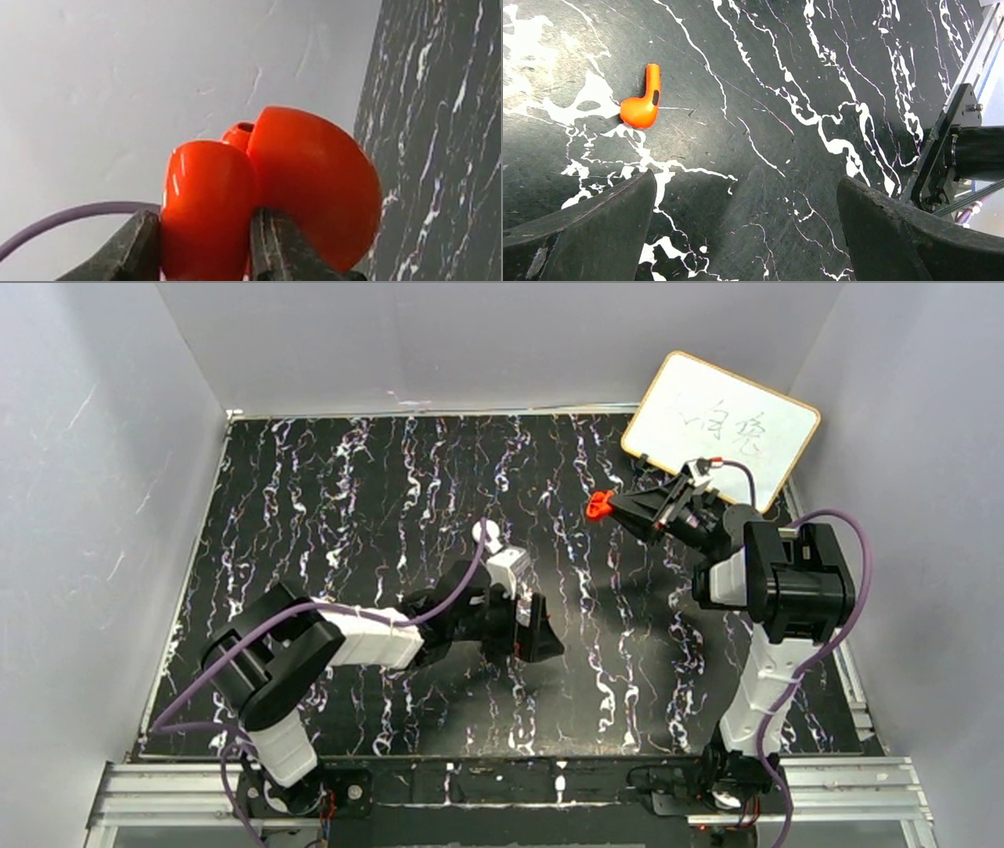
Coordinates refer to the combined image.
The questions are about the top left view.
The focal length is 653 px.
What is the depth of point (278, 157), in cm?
14.3
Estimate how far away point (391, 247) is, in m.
0.60
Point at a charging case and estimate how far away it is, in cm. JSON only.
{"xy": [205, 197], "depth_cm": 13.2}
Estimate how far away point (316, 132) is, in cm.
14.7
